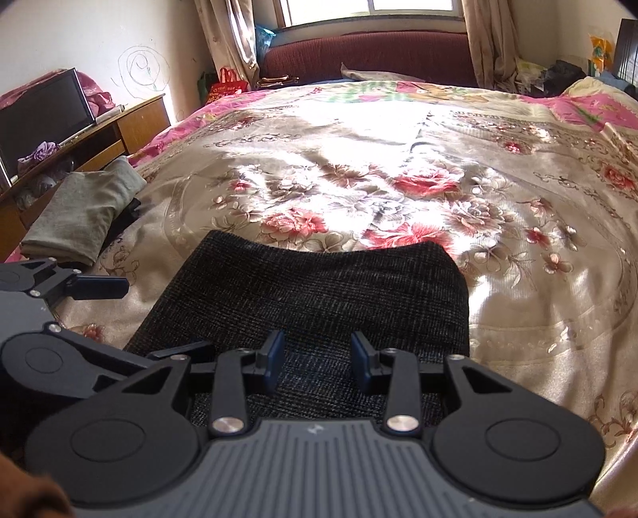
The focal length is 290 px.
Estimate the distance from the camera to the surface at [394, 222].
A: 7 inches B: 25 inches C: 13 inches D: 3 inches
C
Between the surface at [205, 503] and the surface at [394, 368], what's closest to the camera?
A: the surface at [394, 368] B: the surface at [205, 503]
B
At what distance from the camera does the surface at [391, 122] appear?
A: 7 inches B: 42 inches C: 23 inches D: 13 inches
C
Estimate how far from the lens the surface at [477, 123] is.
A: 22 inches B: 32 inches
A
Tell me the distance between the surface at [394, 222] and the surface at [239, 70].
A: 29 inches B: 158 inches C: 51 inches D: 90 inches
D
